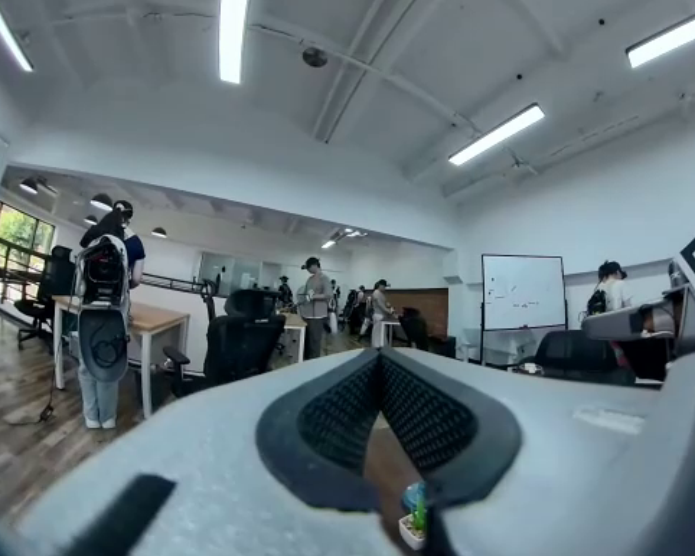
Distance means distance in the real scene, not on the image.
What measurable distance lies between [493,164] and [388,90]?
1952 millimetres

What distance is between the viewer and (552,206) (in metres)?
2.08

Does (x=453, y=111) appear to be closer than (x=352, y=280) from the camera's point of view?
Yes

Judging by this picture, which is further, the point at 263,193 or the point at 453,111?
the point at 263,193

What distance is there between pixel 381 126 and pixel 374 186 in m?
0.91

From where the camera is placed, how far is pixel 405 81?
166.2cm

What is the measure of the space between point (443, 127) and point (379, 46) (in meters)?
1.40

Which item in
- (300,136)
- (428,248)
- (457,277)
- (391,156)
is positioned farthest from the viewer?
(428,248)

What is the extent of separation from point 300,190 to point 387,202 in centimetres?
132.8

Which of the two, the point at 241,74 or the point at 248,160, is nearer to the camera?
the point at 241,74

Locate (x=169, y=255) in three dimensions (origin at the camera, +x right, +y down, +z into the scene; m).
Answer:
(-4.315, -0.400, 4.542)

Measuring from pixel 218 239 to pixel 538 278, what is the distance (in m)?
5.95

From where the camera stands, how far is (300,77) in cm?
184.2

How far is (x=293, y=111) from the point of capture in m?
2.42

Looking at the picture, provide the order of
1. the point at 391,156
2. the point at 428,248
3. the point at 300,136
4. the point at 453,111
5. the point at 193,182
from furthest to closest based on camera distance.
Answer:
the point at 428,248 > the point at 391,156 > the point at 300,136 > the point at 193,182 > the point at 453,111

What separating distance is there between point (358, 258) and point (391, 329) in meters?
1.97

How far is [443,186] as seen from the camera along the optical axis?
3.55 meters

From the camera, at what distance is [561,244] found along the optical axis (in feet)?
6.62

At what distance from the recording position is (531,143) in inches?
76.37

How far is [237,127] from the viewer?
7.700 ft

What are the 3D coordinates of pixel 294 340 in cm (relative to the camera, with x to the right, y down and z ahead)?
(-111.1, 133.2, 456.7)

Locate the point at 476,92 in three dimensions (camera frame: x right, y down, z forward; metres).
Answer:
(1.397, -2.017, 1.604)

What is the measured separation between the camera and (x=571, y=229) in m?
1.87
